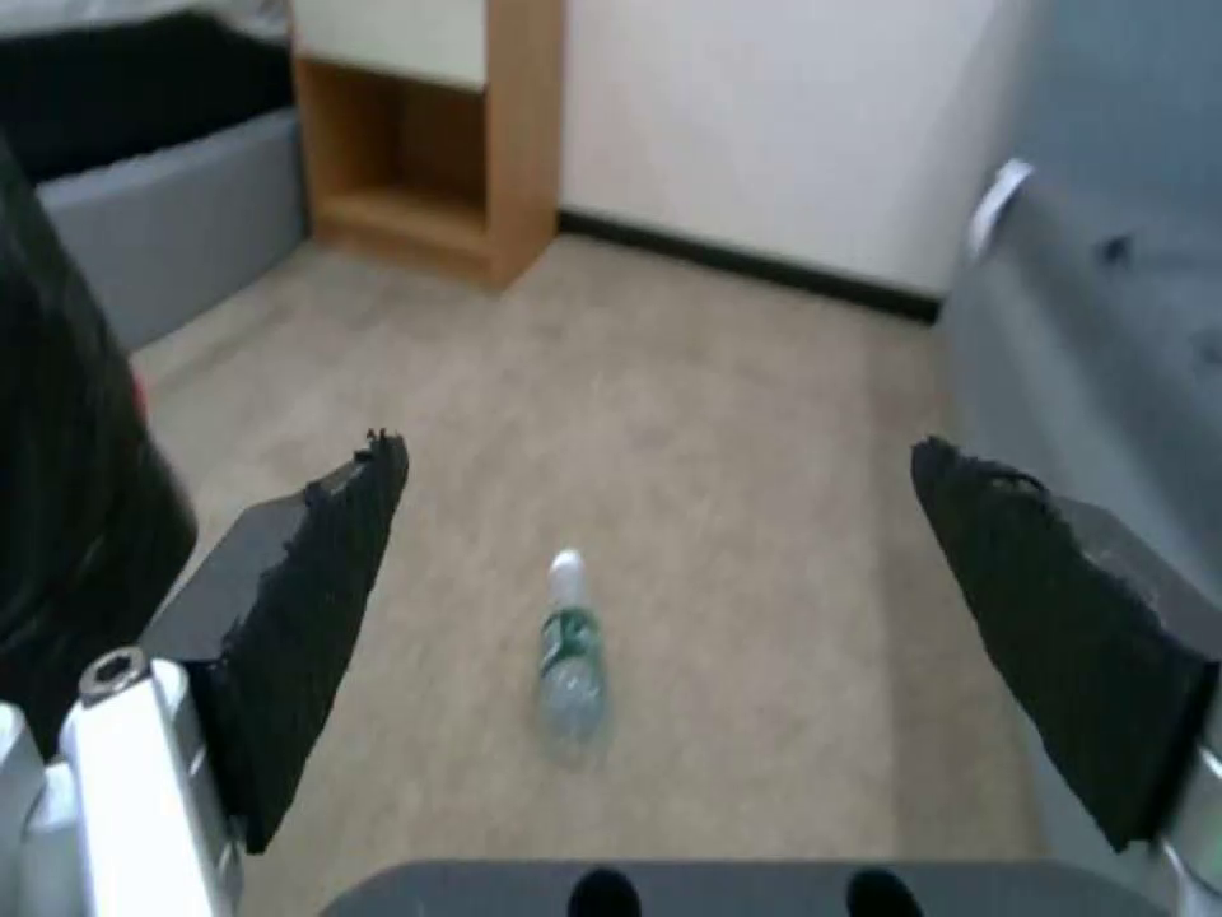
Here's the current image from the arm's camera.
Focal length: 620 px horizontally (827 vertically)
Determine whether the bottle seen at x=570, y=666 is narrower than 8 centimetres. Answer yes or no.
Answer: yes
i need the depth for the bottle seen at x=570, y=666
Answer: 52 centimetres
